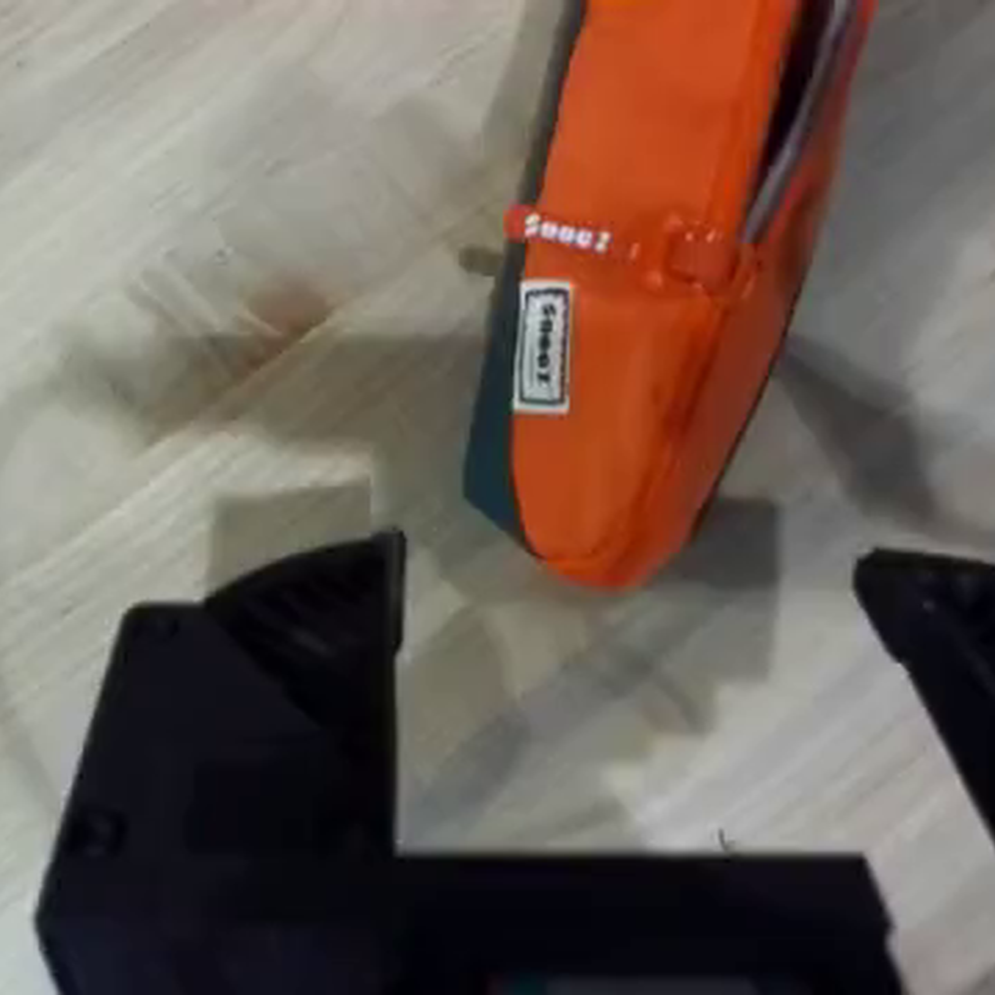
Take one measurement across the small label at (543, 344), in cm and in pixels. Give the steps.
Physical span ≈ 3.6 cm
Endpoints: (541, 413), (546, 283)
Span in the image = √((546 − 541)² + (413 − 283)²) = 130 px
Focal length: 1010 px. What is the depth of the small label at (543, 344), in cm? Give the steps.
Depth = focal length × physical span / span in the image = 1010 × 3.6 / 130 = 28.0 cm
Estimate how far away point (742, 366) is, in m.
0.27
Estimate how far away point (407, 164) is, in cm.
33.1
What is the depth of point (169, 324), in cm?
32.2
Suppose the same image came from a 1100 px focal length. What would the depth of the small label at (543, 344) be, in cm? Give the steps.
Depth = focal length × physical span / span in the image = 1100 × 3.6 / 130 = 30.5 cm
